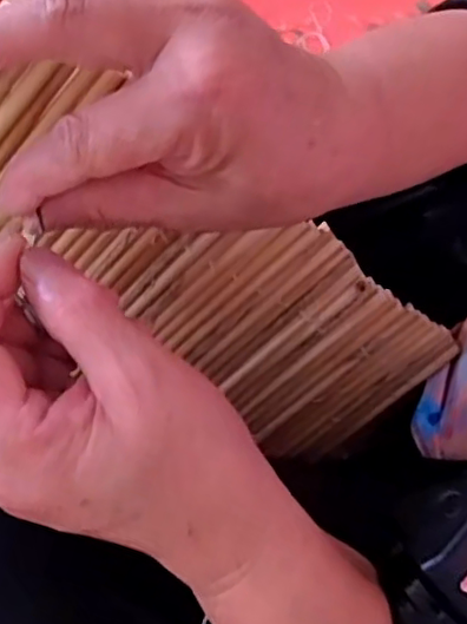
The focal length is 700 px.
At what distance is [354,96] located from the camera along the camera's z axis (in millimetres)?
237

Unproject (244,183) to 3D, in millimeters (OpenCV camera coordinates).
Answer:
(2, -40, 213)

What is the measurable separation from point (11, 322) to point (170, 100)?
0.09 meters

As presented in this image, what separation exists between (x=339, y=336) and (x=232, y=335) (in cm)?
5.5

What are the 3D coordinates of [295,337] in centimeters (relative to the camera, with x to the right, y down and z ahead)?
(2.7, 1.1, 34.4)

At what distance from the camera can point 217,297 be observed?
0.31m

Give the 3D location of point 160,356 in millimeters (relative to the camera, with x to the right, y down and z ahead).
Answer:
(-23, 13, 211)

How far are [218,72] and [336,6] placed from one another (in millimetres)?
803

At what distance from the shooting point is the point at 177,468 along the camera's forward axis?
20.4 centimetres

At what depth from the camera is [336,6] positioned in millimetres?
910

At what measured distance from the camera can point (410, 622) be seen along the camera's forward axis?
249 millimetres

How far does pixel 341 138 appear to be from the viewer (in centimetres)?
22.8

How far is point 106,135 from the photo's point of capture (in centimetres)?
19.5

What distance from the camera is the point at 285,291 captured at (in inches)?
12.66

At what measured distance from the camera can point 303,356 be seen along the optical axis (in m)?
0.35
